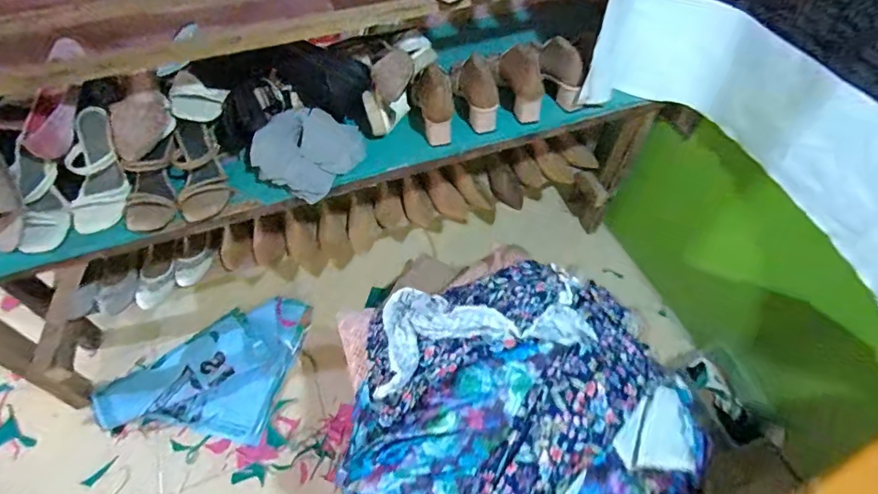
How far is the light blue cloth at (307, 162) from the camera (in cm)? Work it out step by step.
Edge pixels: (261, 128), (349, 172)
Real size ≈ 18.9 cm
Size in the image = √((349 − 261)² + (172 − 128)²) = 98 px
Focal length ≈ 470 px
Distance from the camera = focal length × real size ÷ size in the image = 470 × 18.9 ÷ 98 = 90.6 cm
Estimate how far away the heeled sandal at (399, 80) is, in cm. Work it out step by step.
Edge pixels: (425, 36), (373, 136)
Real size ≈ 22.5 cm
Size in the image = √((425 − 373)² + (136 − 36)²) = 113 px
Distance from the camera = focal length × real size ÷ size in the image = 470 × 22.5 ÷ 113 = 93.6 cm
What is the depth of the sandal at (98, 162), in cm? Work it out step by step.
Edge pixels: (89, 107), (105, 230)
Real size ≈ 22.3 cm
Size in the image = √((105 − 89)² + (230 − 107)²) = 124 px
Distance from the camera = focal length × real size ÷ size in the image = 470 × 22.3 ÷ 124 = 84.5 cm
